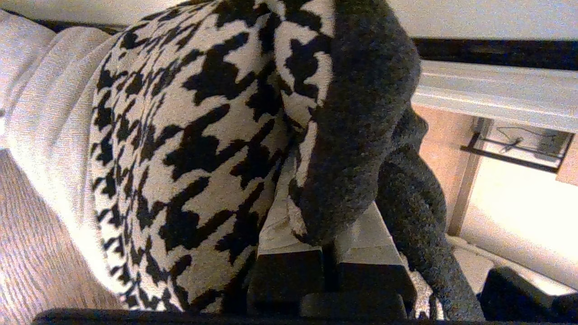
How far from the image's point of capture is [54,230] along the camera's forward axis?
1.174 ft

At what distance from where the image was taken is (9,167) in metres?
0.32

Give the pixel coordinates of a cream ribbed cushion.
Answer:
[40, 104]
